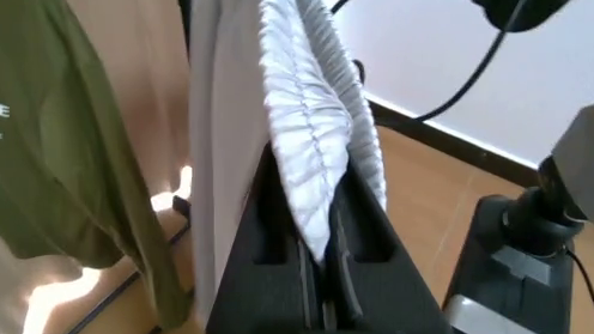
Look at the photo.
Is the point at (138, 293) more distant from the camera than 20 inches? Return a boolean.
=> true
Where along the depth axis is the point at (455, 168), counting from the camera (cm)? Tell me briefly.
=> In this image, the depth of the point at (455, 168) is roughly 146.1 centimeters.
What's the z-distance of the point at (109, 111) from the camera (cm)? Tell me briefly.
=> Looking through the camera, the point at (109, 111) is about 38.0 centimeters away.
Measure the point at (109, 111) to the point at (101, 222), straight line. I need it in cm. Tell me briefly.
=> Measured point to point, the point at (109, 111) and the point at (101, 222) are 18.0 centimeters apart.
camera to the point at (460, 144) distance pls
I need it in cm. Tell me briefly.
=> The point at (460, 144) lies at roughly 146.9 centimeters from the camera.
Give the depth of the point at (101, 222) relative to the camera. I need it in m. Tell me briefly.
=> The z-distance from the camera to the point at (101, 222) is 0.491 meters.
